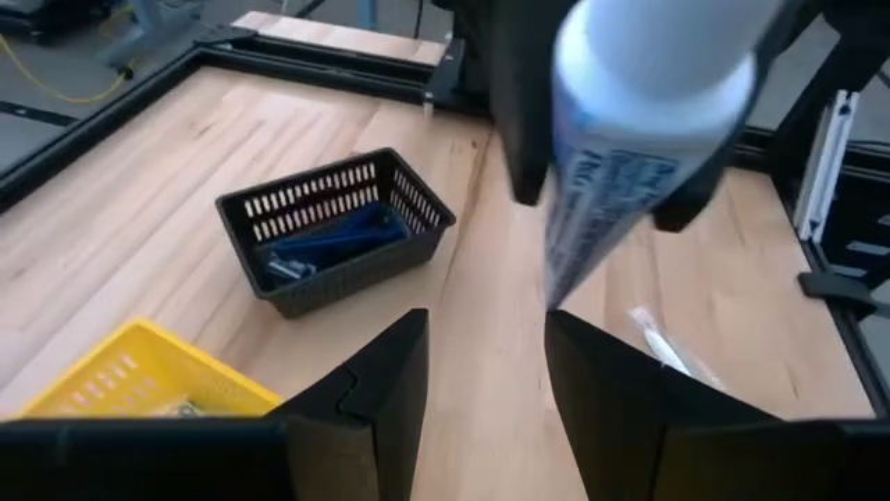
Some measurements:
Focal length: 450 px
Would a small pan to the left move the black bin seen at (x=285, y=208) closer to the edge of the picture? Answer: no
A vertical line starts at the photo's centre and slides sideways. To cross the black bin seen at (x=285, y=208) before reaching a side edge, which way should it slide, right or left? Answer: left
